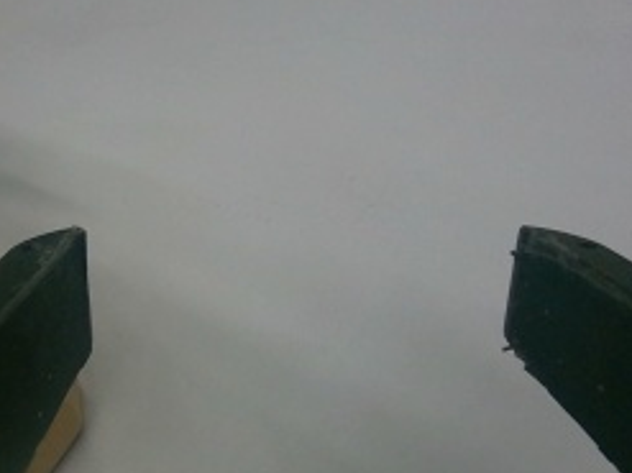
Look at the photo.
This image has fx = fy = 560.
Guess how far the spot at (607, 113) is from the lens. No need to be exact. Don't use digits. Twenty-three centimetres
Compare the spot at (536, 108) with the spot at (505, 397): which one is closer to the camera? The spot at (505, 397)
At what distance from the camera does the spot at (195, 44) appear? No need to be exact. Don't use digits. Thirty-two centimetres
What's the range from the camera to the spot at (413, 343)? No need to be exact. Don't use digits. Eighteen centimetres
